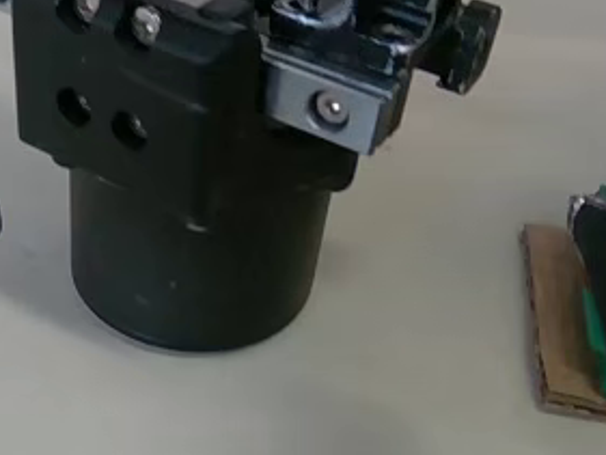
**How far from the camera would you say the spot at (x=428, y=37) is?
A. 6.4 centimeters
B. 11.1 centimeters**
B

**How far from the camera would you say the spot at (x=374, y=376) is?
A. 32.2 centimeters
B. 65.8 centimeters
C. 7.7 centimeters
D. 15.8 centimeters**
D

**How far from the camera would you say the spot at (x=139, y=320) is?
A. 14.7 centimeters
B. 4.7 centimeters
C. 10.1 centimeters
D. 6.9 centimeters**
A

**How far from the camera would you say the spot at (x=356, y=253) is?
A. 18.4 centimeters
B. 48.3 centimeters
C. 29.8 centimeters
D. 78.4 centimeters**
A

